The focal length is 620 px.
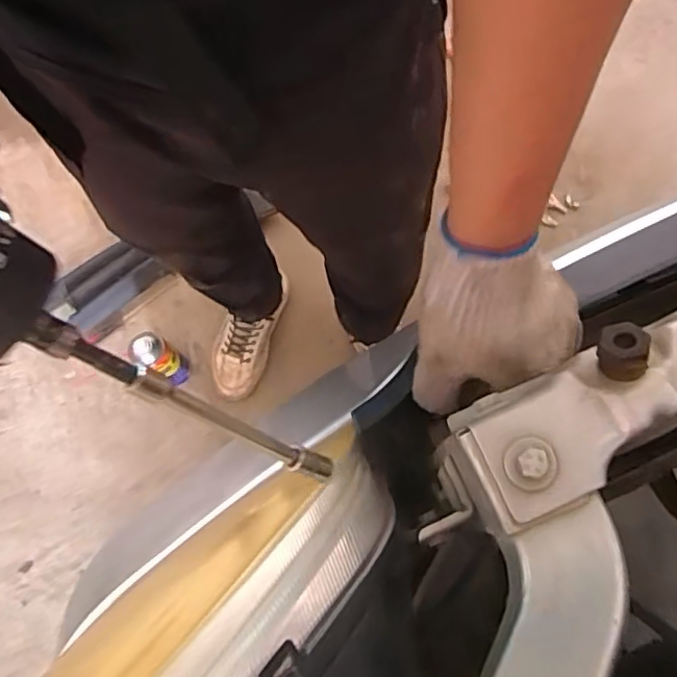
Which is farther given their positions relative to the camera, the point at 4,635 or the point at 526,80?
the point at 4,635

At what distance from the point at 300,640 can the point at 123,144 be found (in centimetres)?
44.1

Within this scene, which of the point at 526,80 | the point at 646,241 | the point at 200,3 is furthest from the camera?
the point at 646,241

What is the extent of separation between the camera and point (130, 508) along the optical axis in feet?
3.795

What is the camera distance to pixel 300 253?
1261 millimetres

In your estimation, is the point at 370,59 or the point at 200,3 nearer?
the point at 200,3

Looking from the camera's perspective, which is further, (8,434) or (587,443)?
(8,434)

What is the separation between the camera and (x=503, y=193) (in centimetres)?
29.2

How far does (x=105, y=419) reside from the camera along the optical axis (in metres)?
1.198

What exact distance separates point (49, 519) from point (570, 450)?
1.119 m

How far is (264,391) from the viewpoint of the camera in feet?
4.085

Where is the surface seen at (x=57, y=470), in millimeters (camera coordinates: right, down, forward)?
(-512, 239, 1191)

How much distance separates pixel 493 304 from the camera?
333mm

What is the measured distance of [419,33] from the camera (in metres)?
0.452

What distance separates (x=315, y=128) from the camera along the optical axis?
45.9 cm

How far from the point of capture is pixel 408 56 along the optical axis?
463 millimetres

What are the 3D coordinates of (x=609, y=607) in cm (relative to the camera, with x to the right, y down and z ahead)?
(11.3, 11.2, 26.0)

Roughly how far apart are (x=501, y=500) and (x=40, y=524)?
110.6 cm

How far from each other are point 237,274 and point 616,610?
2.564ft

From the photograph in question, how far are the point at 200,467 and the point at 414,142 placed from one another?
31.35 inches

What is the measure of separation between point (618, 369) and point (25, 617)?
116.5 cm

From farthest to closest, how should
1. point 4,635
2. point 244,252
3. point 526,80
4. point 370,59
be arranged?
point 4,635, point 244,252, point 370,59, point 526,80

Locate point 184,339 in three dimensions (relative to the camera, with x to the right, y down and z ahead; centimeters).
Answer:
(-30.1, -0.1, 124.6)
